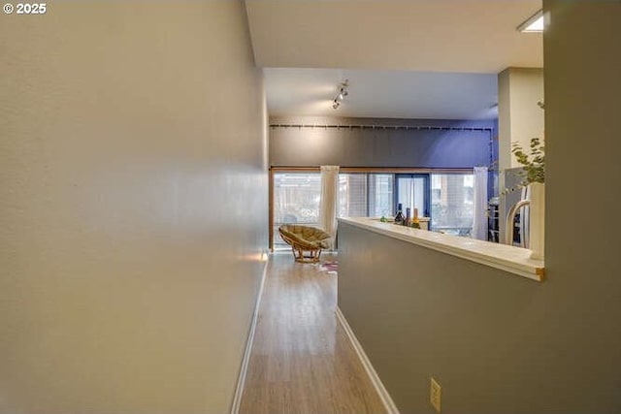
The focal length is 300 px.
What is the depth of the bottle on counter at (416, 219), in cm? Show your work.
Opposite edges: (414, 207), (416, 228)
Real size ≈ 22.6 cm
Apparent size = √((416 - 414)² + (228 - 207)²) = 21 px
Depth = focal length · real size / apparent size = 300 · 22.6 / 21 = 322.9 cm
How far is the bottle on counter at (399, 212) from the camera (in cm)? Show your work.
Opposite edges: (401, 203), (398, 223)
Real size ≈ 25.9 cm
Apparent size = √((401 - 398)² + (223 - 203)²) = 20 px
Depth = focal length · real size / apparent size = 300 · 25.9 / 20 = 388.5 cm
